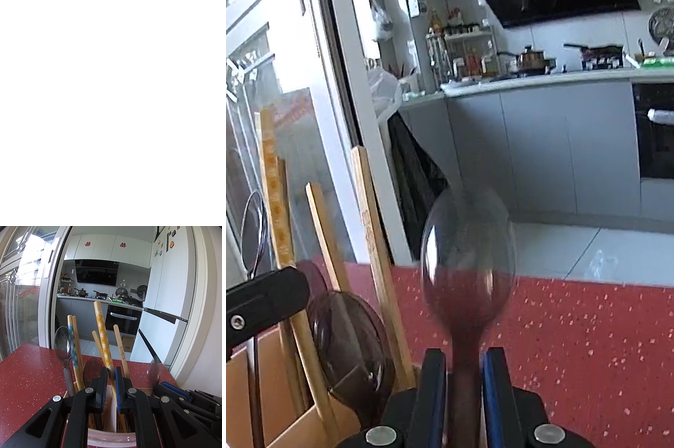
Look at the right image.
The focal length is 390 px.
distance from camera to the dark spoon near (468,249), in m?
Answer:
0.125
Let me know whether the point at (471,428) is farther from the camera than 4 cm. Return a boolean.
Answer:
True
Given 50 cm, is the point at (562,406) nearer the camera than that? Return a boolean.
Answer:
True
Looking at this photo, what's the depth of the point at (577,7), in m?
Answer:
1.880
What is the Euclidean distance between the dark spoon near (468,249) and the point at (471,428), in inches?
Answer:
2.2
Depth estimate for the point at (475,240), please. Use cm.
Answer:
12.7
